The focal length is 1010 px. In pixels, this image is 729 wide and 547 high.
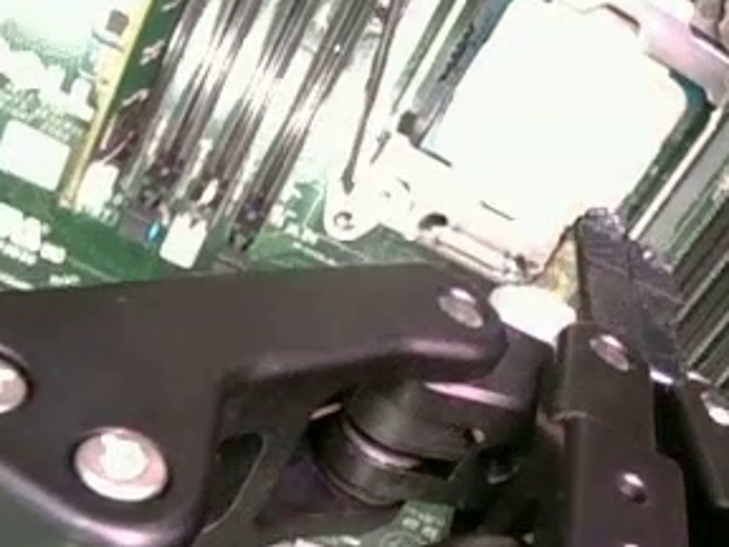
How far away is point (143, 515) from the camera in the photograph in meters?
0.07

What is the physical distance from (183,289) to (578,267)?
0.229ft

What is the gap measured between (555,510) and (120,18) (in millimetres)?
168

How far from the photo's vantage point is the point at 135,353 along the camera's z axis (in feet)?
0.28

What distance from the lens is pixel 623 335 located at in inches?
5.02

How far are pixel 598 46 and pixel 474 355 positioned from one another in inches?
4.39

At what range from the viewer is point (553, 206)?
22.0 cm

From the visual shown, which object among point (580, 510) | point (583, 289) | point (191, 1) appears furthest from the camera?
point (191, 1)

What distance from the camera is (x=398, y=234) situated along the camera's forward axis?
23.6cm

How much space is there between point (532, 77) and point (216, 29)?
65 mm

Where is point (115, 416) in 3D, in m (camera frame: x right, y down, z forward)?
(-0.018, 0.011, 0.077)

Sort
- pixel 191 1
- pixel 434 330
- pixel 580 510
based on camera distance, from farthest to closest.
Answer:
1. pixel 191 1
2. pixel 434 330
3. pixel 580 510

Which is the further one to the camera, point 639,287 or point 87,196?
point 87,196

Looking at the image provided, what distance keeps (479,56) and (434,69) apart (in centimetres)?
1.1

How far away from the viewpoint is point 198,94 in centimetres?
22.2

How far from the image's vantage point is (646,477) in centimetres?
9.2

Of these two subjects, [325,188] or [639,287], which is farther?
[325,188]

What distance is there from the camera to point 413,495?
109 mm

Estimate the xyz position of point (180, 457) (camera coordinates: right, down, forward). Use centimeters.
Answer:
(-1.3, 1.4, 7.6)

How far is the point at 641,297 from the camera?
141 millimetres

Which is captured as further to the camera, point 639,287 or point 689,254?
point 689,254

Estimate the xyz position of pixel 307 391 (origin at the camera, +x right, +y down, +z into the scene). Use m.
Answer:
(-0.005, 0.011, 0.096)
